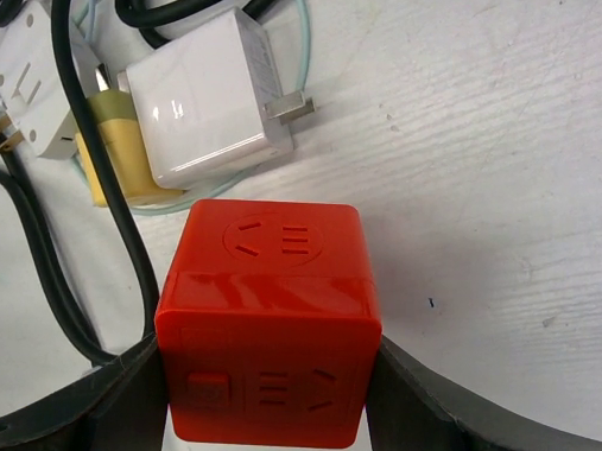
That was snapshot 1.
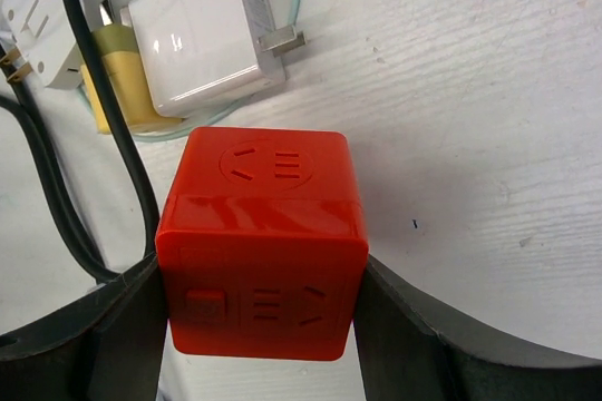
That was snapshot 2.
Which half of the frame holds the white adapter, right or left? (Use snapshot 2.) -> left
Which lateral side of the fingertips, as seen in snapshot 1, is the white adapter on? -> left
